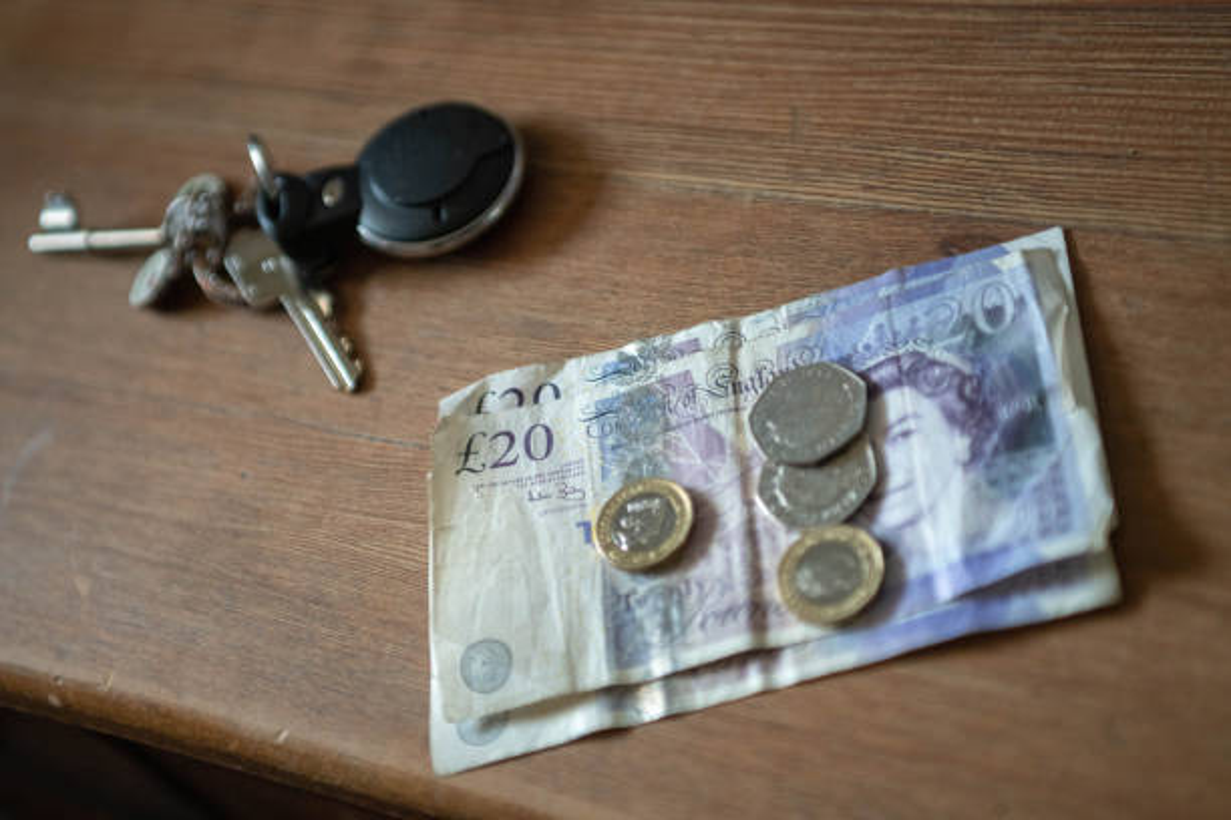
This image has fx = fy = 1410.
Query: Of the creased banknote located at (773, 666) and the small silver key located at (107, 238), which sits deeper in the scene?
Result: small silver key
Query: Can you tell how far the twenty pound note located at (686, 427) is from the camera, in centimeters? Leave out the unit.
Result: 31.4
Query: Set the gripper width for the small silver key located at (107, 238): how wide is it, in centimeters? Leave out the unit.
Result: 2.1
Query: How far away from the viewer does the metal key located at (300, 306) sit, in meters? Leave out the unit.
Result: 0.361
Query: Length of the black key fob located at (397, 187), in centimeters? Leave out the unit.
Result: 6.9
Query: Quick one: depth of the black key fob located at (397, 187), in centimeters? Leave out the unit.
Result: 35.7
